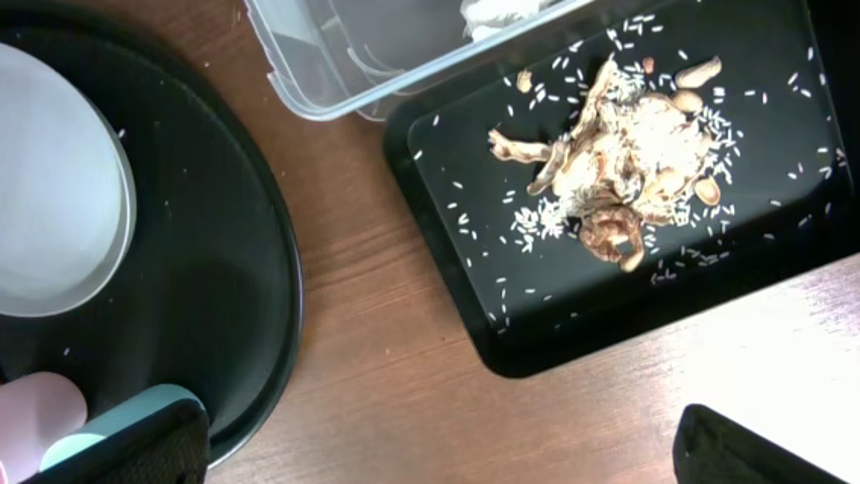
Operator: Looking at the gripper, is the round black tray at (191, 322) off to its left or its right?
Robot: Left.
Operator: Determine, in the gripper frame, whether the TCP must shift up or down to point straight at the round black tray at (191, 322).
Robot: Down.
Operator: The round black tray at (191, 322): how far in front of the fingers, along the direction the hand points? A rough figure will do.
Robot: 24 centimeters.
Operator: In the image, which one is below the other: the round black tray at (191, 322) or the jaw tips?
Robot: The jaw tips.
